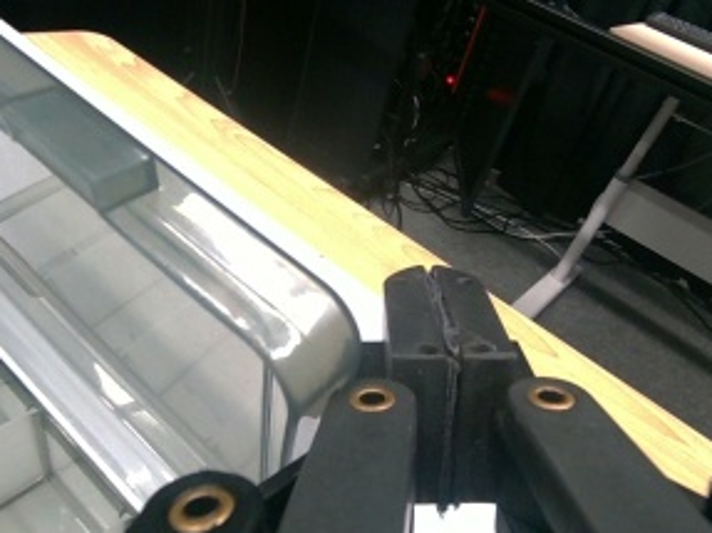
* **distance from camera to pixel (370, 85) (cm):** 145
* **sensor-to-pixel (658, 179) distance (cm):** 159
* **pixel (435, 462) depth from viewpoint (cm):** 8
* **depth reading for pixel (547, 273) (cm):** 172
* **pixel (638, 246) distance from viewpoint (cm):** 184
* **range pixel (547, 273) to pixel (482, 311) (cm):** 174
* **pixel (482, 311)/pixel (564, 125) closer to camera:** pixel (482, 311)
